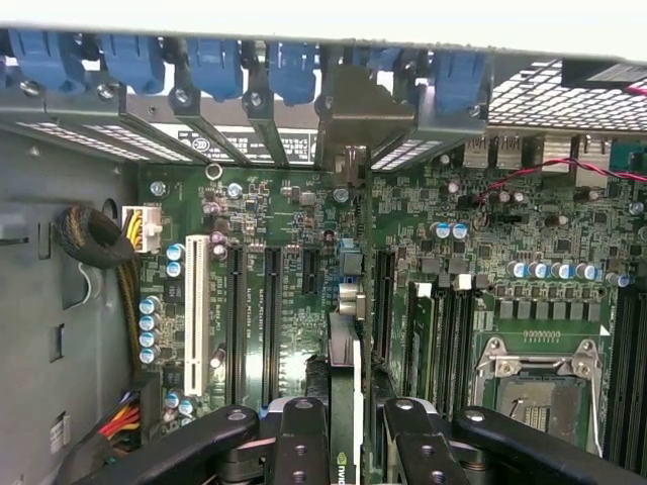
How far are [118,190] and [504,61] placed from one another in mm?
186

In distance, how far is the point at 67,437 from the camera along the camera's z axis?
0.17 metres

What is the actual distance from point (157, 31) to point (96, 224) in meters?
0.12

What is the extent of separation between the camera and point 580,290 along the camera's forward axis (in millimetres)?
229

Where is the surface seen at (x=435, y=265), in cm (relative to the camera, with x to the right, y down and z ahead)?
(6.3, 1.0, 22.3)

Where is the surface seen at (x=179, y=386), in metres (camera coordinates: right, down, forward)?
(-0.080, 0.078, 0.222)

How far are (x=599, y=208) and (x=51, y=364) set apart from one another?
0.29 metres

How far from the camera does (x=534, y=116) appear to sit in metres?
0.17

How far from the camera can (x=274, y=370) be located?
8.88 inches

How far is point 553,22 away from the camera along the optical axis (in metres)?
0.07

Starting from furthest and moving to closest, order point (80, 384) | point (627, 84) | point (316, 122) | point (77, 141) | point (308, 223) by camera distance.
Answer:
point (308, 223)
point (80, 384)
point (77, 141)
point (316, 122)
point (627, 84)

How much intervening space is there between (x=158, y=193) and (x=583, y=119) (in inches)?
8.23

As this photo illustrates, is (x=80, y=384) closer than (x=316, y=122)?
No

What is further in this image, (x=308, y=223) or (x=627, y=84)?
(x=308, y=223)

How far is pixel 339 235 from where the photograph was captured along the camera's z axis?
0.22 meters

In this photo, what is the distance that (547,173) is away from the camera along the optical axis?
203 millimetres

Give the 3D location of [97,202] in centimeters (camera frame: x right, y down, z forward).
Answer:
(-10.7, -2.1, 18.8)

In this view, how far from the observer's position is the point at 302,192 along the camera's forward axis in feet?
0.72

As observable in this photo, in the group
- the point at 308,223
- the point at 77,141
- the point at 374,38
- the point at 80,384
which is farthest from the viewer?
the point at 308,223

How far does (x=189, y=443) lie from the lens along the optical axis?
0.09 meters

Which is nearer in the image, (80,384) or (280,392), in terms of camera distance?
(80,384)

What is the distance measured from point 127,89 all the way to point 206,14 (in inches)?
2.05
